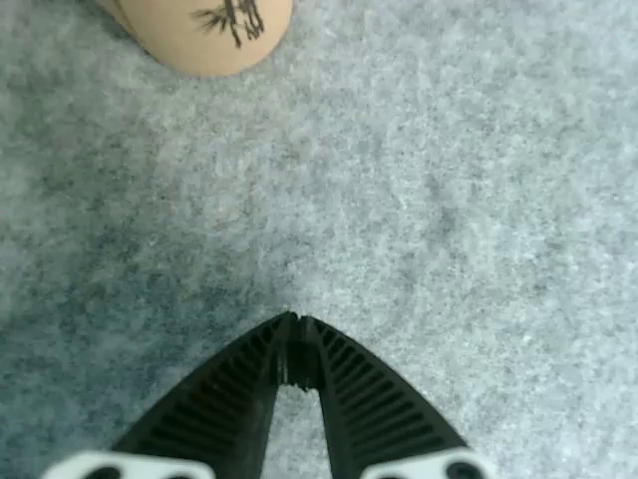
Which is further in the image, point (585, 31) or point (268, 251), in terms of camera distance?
point (585, 31)

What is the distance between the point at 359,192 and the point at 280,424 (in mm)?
72

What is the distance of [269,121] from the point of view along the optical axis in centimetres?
14.0

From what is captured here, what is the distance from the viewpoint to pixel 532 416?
134 mm

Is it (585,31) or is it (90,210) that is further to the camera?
(585,31)

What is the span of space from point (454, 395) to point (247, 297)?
2.65 inches

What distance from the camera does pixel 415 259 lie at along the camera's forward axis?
0.454 feet

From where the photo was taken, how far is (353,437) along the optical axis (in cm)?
8.2

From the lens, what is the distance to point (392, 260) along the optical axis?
13.8cm

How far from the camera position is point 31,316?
0.127 m

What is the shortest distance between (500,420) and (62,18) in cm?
18.1

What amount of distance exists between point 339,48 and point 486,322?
0.322 ft

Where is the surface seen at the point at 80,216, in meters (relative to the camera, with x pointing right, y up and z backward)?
(-0.073, 0.007, -0.132)

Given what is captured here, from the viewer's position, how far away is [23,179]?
0.132 m

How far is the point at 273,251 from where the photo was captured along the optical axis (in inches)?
5.30

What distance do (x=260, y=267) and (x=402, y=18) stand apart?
0.309 feet

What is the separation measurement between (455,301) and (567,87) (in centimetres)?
8.2

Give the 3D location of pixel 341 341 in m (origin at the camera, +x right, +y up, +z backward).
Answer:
(0.003, -0.025, -0.110)

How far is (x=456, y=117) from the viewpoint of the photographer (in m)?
0.146

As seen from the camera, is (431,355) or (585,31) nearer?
(431,355)

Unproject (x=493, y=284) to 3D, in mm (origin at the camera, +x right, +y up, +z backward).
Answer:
(51, -14, -139)
